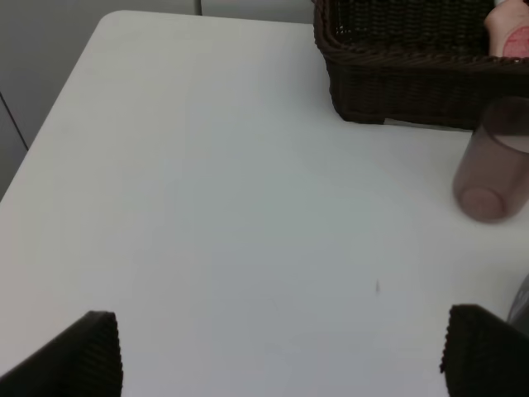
Which side of centre, left or right, is the only one the cup is absent from?
Answer: left
Which way should the wrist camera pan, right or left, to push the dark basket at pixel (410, 61) out of the image soonest?
Answer: left
